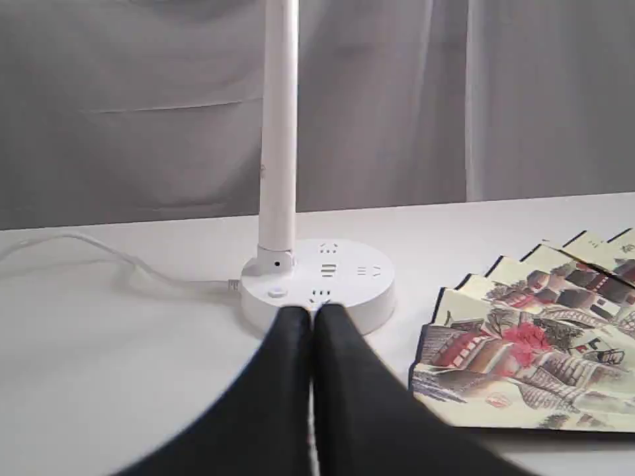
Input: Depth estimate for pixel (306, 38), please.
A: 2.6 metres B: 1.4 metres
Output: B: 1.4 metres
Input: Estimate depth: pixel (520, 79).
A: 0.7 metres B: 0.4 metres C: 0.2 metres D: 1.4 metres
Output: D: 1.4 metres
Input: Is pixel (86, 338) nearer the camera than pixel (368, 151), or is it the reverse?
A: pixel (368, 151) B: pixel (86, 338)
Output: B: pixel (86, 338)
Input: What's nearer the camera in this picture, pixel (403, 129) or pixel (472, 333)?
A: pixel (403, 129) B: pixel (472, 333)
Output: B: pixel (472, 333)
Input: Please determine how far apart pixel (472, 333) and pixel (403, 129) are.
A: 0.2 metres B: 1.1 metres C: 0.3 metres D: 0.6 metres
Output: B: 1.1 metres
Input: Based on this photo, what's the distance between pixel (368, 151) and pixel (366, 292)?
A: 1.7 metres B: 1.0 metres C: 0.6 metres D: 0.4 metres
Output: B: 1.0 metres
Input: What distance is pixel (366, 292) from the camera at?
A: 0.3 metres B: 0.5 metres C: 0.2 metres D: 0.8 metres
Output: B: 0.5 metres
